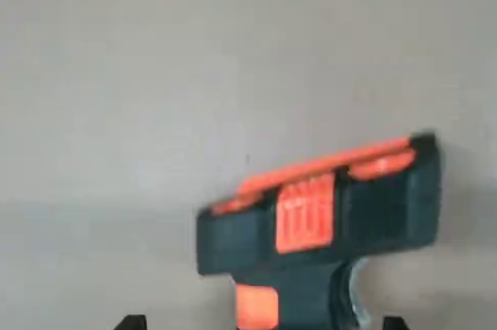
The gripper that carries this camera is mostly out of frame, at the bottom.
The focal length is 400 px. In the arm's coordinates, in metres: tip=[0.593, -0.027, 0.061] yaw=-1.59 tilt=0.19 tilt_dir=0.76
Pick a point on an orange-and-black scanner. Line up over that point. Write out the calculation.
Orange-and-black scanner: at (294, 234)
Going straight down, the gripper lands at: (275, 309)
Error right in the image: about 0.009 m
Error up in the image: about 0.034 m
Image right, in the arm's axes = (cos(yaw), sin(yaw)) = (cos(-1.59), sin(-1.59)) = (-0.019, -1.000)
Image up, in the arm's axes = (-sin(yaw), cos(yaw)) = (1.000, -0.019)
Move = error right * image right + error up * image up = 0.009 * (-0.019, -1.000) + 0.034 * (1.000, -0.019) = (0.034, -0.010) m
New position = tip + move = (0.593, -0.027) + (0.034, -0.010) = (0.627, -0.037) m
Distance to move = sqrt(0.034^2 + (-0.010)^2) = 0.035 m
Lined up before the move (within 0.02 m)? 0.035 >= 0.02, so no
